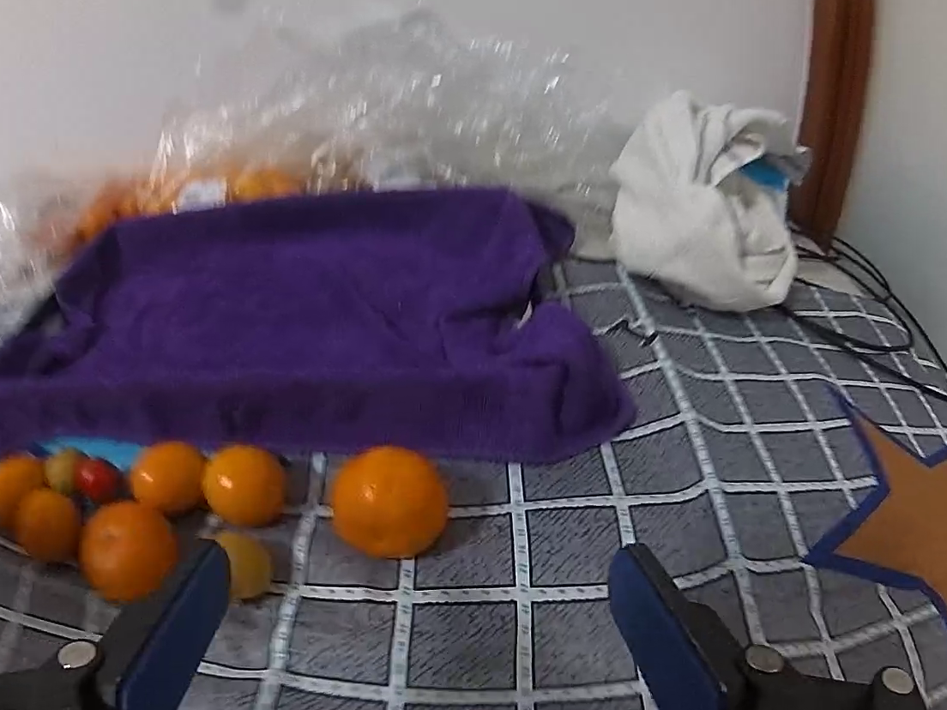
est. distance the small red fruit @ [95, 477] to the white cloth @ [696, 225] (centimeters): 34.5
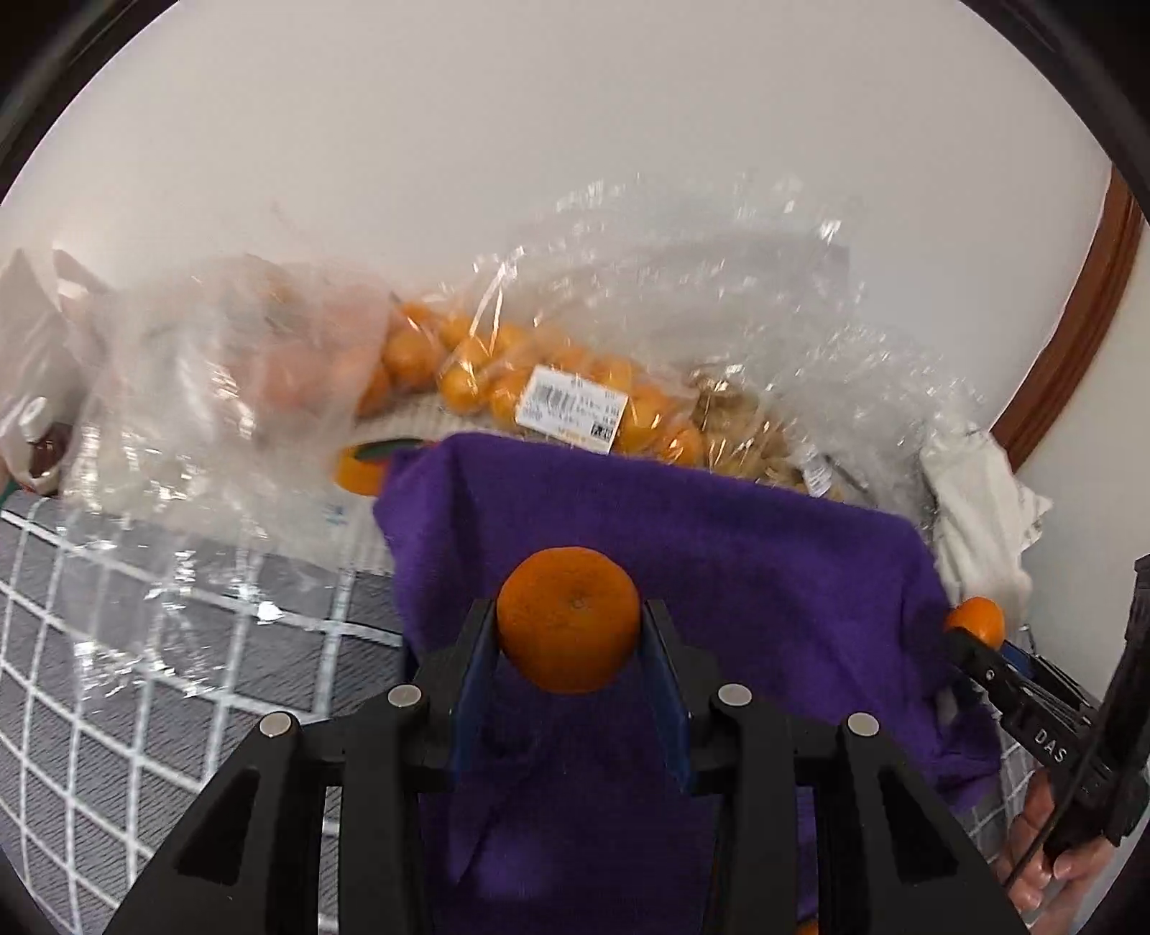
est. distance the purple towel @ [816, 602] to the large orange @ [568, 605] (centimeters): 19.1
